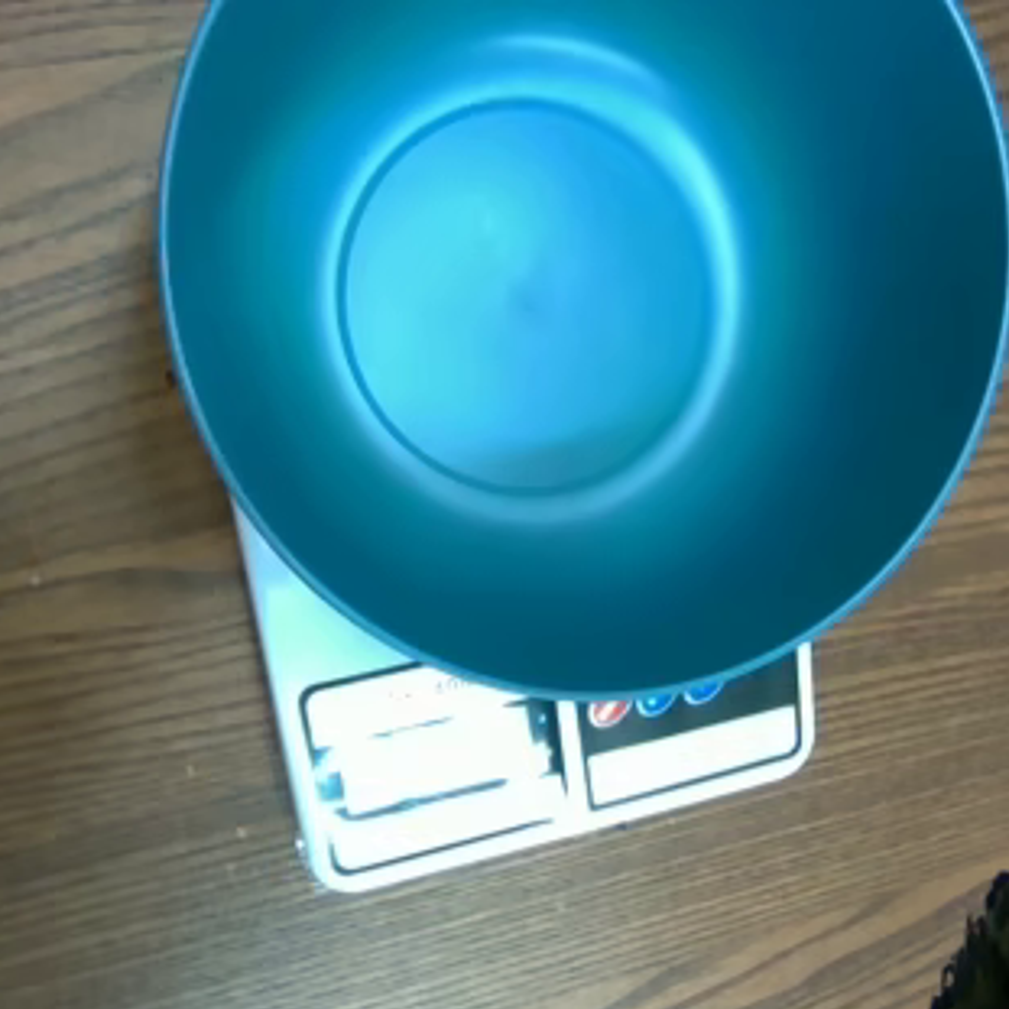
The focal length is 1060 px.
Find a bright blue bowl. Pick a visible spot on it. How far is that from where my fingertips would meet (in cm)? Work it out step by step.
Where the fingertips would meet: at (463, 959), depth ≈ 9.5 cm
Bright blue bowl: at (588, 241), depth ≈ 26.2 cm
Ahead = object depth - fingertip depth = 26.2 - 9.5 = 16.7 cm
Right of the fingertips ≈ 2.9 cm
Down from the fingertips ≈ -11.9 cm
Total distance = √(ahead² + right² + down²) = √(16.7² + 2.9² + (-11.9)²) = 20.7 cm
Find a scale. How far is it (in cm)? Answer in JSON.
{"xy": [452, 773], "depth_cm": 28.7}
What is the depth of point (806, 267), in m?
0.253
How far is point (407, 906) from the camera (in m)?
0.306
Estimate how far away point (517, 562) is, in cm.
25.0
